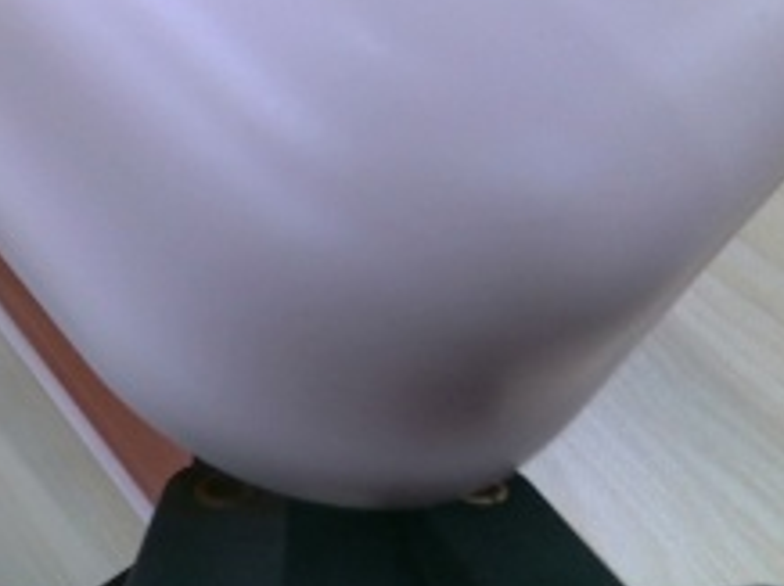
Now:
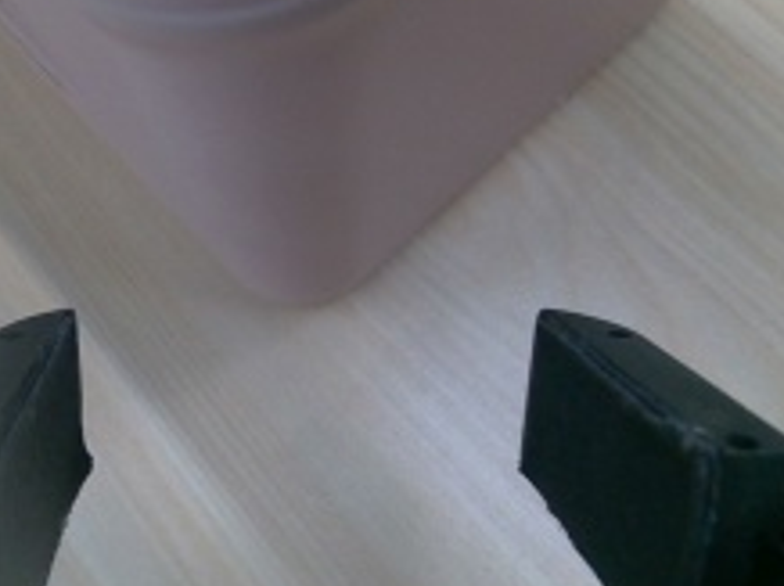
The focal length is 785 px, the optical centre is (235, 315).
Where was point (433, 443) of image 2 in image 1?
out of view
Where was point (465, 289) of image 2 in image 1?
hidden
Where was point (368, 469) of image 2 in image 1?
out of view
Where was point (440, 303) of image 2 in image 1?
hidden
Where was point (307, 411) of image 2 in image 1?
hidden
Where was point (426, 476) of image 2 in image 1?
out of view
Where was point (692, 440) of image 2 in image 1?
on the gripper
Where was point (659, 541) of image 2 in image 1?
on the gripper
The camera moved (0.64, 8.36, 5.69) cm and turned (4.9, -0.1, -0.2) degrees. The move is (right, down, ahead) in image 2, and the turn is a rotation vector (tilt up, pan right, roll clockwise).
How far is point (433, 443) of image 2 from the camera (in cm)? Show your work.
Match in image 1: out of view, so can't triangulate
Depth ~ 18.8 cm
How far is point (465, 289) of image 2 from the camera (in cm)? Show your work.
Match in image 1: hidden, so can't triangulate
Depth ~ 19.6 cm
